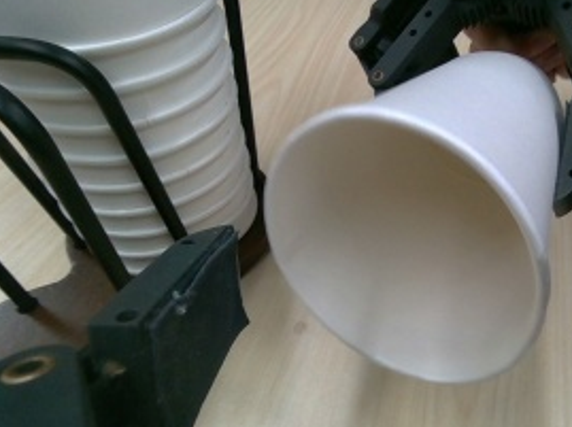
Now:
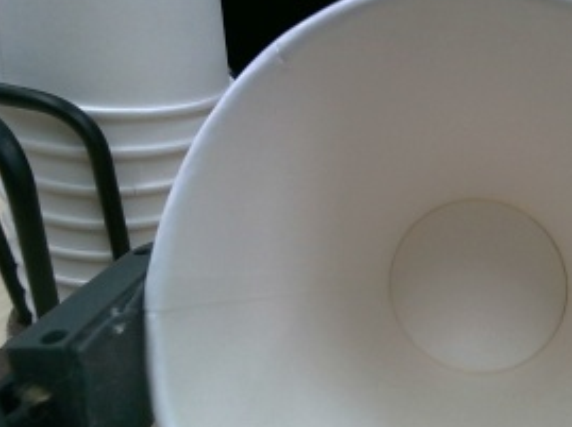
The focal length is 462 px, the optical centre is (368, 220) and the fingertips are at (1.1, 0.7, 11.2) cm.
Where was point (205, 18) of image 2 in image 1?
out of view
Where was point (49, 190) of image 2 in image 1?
[64, 134]
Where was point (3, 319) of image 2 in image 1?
[60, 246]
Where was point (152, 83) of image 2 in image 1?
[135, 9]
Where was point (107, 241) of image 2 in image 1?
[134, 174]
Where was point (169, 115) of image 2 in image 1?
[162, 38]
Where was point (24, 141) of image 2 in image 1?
[24, 91]
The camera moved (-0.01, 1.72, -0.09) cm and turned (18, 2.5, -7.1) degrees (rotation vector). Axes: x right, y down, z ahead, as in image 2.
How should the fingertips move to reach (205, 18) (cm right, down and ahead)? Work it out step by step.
Same point in image 1: out of view, so can't triangulate
Estimated depth: about 16.0 cm
Right of the camera = (x - centre x) * depth / focal length = (205 - 368) * 16.0 / 462 = -5.6 cm
Down from the camera = (y - centre y) * depth / focal length = (18 - 220) * 16.0 / 462 = -7.0 cm
Offset = (right, down, depth) - fingertips = (-5.6, -7.0, 16.0) - (1.1, 0.7, 11.2) = (-6.7, -7.7, 4.8) cm
Between the fingers? no
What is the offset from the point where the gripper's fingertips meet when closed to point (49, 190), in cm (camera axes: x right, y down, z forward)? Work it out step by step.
Same point in image 1: (64, 134)
Lens distortion: small
Corrected for the turn = (64, 134) rotated by (-18, -2.5, 7.1) degrees = (45, 241)
Parallax in y = 241 - 190 = 51 px
Pixels from centre = 241 - 220 = 21 px
Depth = (focal length * move down - pixels from centre * move ahead) / parallax = (462 * 1.72 - 21 * (-0.09)) / 51 = (794.64 - (-1.89)) / 51 = 796.53 / 51 = 15.6 cm
Right of the camera = (x - centre x) * depth / focal length = (49 - 368) * 15.6 / 462 = -10.8 cm
Down from the camera = (y - centre y) * depth / focal length = (190 - 220) * 15.6 / 462 = -1.0 cm
Offset = (right, down, depth) - fingertips = (-10.8, -1.0, 15.6) - (1.1, 0.7, 11.2) = (-11.9, -1.7, 4.4) cm
Between the fingers? no
